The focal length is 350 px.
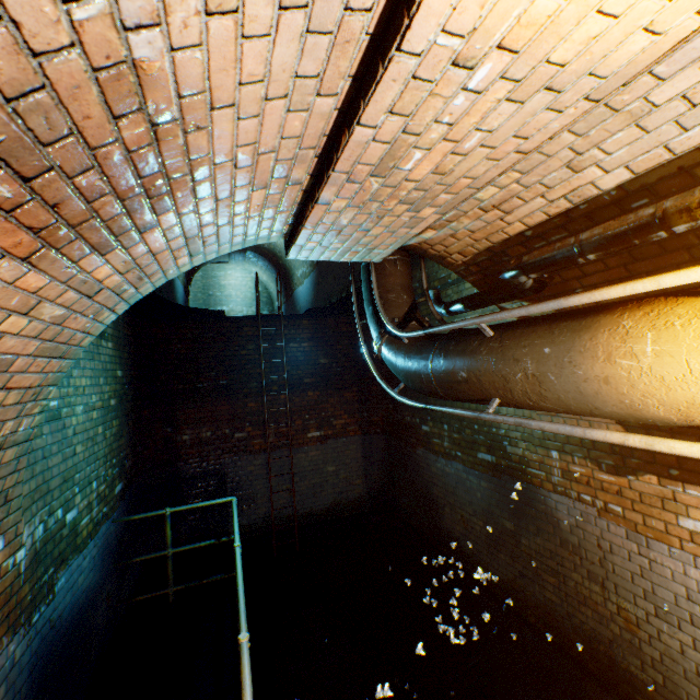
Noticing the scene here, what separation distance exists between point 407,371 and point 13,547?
2803 mm

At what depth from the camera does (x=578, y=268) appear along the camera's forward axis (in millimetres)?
2385

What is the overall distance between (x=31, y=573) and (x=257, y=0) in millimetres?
3519

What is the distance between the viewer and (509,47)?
3.27 feet

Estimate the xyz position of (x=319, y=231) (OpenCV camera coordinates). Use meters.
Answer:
(-0.19, -0.76, 2.24)

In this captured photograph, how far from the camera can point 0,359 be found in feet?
4.82

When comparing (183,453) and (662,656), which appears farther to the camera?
(183,453)

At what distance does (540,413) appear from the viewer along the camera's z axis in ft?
12.0

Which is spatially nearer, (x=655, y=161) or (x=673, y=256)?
(x=655, y=161)

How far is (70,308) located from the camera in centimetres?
168

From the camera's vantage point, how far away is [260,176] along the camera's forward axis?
164 cm

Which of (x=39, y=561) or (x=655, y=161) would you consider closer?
(x=655, y=161)

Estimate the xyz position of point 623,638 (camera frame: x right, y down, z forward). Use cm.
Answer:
(244, 256, 311)

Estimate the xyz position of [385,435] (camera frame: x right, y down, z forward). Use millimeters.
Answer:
(749, 1808, 7371)

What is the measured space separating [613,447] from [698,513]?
648mm

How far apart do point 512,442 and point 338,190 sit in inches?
146

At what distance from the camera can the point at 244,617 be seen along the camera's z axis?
2377mm

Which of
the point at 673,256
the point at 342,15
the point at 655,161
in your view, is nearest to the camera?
the point at 342,15

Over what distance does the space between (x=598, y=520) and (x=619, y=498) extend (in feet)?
1.16

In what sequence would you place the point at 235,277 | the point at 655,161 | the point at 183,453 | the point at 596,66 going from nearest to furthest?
the point at 596,66, the point at 655,161, the point at 183,453, the point at 235,277

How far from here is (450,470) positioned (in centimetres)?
543

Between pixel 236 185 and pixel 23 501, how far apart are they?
8.39ft

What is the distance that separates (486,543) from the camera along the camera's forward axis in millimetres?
4754
